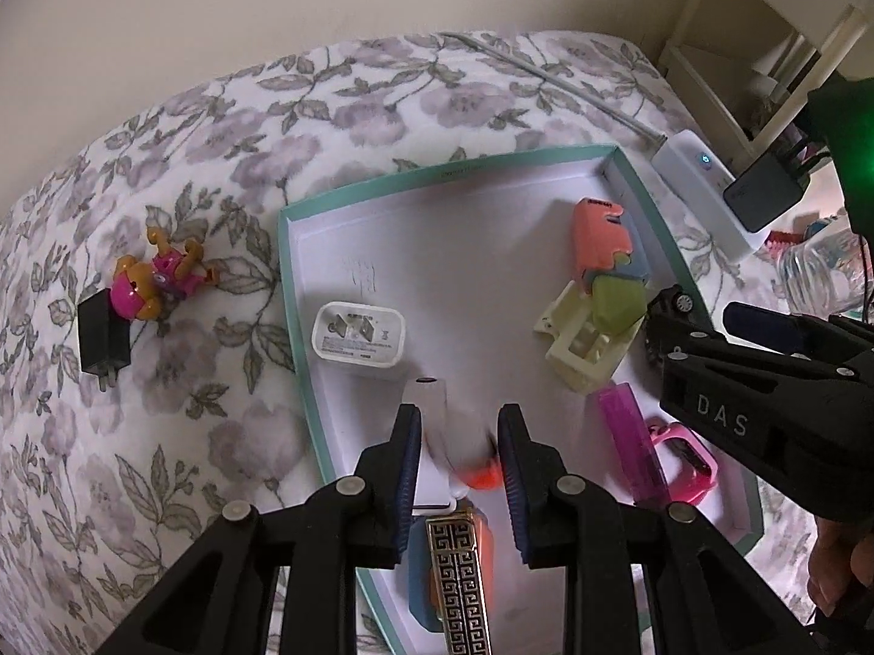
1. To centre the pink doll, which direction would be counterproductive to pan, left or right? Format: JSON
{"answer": "right"}
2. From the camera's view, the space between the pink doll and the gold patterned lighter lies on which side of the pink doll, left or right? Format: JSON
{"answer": "right"}
